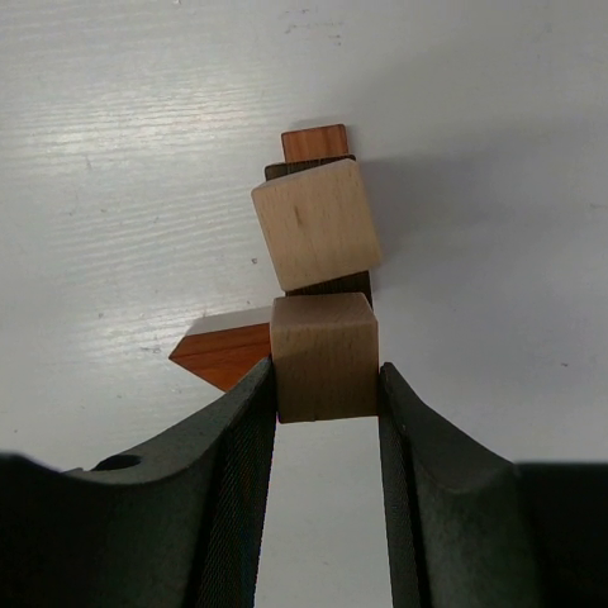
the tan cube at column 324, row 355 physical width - 29 mm.
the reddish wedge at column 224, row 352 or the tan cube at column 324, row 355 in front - The tan cube.
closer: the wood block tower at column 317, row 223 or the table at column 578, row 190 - The wood block tower.
